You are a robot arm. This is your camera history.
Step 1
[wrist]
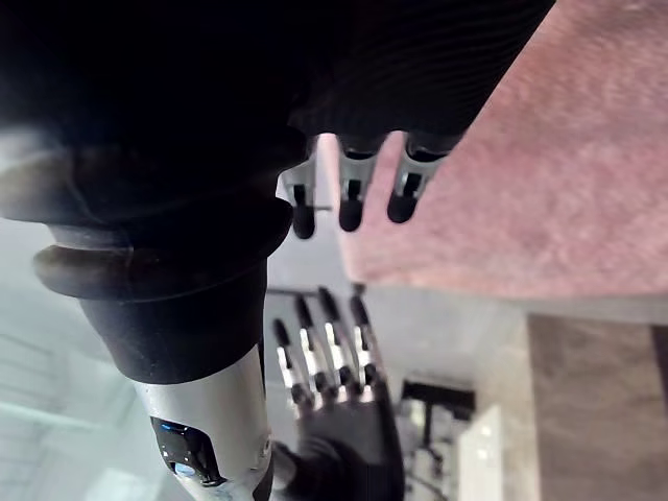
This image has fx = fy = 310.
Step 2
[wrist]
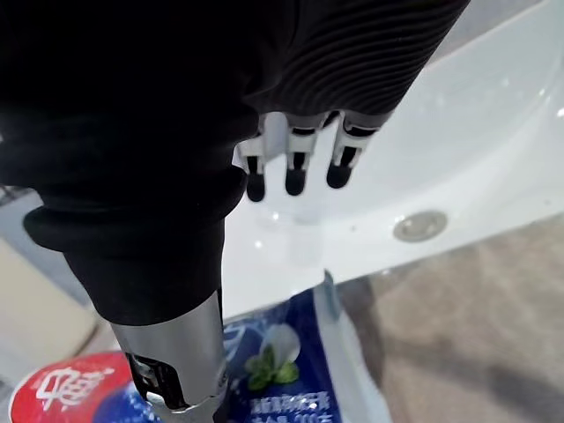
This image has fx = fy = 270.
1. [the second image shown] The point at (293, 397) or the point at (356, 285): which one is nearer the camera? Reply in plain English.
Of the point at (356, 285) and the point at (293, 397), the one nearer the lens is the point at (293, 397).
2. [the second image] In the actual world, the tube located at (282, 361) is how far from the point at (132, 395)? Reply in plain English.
From the tube located at (282, 361) to the point at (132, 395) it is 89 mm.
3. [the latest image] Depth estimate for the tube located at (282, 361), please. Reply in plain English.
The camera sees the tube located at (282, 361) at a depth of 132 mm.
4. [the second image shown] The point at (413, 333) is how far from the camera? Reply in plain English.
In camera coordinates, the point at (413, 333) has a depth of 178 mm.
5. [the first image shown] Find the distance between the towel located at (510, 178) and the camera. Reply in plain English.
The depth of the towel located at (510, 178) is 211 mm.
